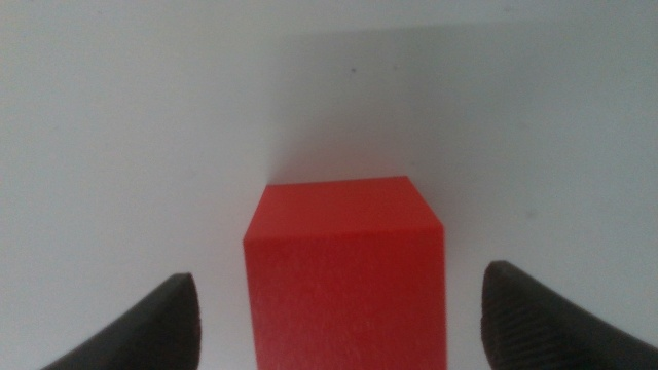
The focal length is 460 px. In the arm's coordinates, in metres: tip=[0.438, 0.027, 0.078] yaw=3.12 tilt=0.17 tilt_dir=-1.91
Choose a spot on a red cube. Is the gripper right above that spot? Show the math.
Red cube: at (344, 268)
Spot straight below the gripper: (344, 306)
Error right in the picture ≈ 0.000 m
Error up in the picture ≈ 0.013 m
Picture right, in the arm's axes = (cos(yaw), sin(yaw)) = (cos(3.12), sin(3.12)) = (-1.000, 0.022)
Picture up, in the arm's axes = (-sin(yaw), cos(yaw)) = (-0.022, -1.000)
Move = error right * picture right + error up * picture up = 0.000 * (-1.000, 0.022) + 0.013 * (-0.022, -1.000) = (0.000, -0.013) m
New position = tip + move = (0.438, 0.027) + (0.000, -0.013) = (0.438, 0.014) m
Distance to move = sqrt(0.000^2 + (-0.013)^2) = 0.013 m
Lined up (within 0.02 m)? 0.013 < 0.02, so yes
